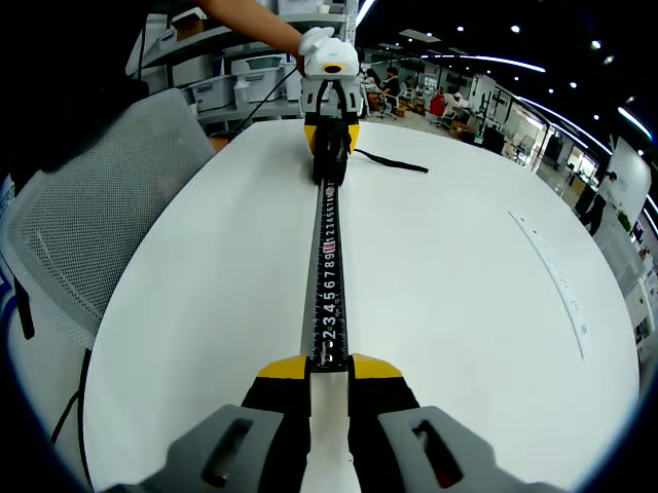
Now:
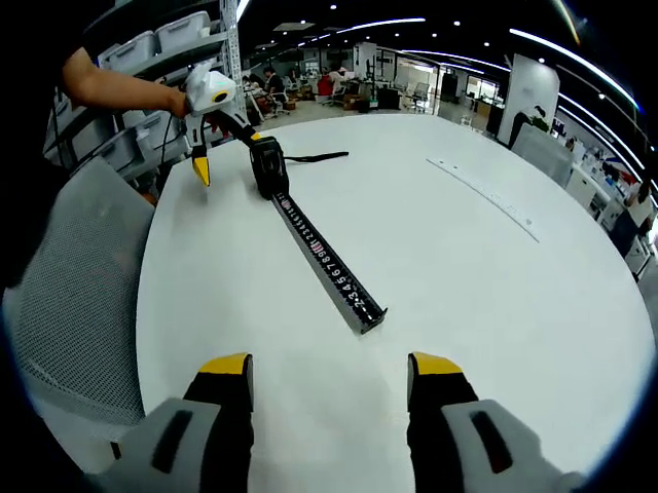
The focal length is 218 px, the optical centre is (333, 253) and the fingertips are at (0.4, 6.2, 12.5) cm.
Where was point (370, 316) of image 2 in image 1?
[331, 357]
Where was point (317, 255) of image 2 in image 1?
[323, 255]
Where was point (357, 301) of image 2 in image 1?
[328, 330]
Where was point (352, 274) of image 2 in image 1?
[343, 296]
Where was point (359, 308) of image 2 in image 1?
[324, 340]
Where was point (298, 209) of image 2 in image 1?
[337, 200]
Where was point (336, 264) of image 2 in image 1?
[336, 275]
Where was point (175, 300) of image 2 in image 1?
[179, 242]
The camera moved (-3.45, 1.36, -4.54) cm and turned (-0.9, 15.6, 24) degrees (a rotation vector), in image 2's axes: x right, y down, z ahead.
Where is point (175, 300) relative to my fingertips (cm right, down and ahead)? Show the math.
Match in image 1: (179, 242)
Lens distortion: large, but it mostly cancels out here
Corrected for the turn = (179, 242) rotated by (0.9, -15.6, -24) degrees = (79, 331)
Shift in x = 79 − 175 = -96 px
Pixels from centre = 79 − 333 = -254 px
Depth = (focal length × move right − pixels from centre × move ahead) / shift = (218 × (-3.45) − (-254) × (-4.54)) / (-96) = (-752.1 − 1153.16) / (-96) = -1905.26 / (-96) = 19.8 cm
Right of the camera ≈ -18.1 cm
Down from the camera ≈ 5.4 cm
Offset = (right, down, depth) − fingertips = (-18.1, 5.4, 19.8) − (0.4, 6.2, 12.5) = (-18.5, -0.8, 7.3) cm
Between the fingers? no
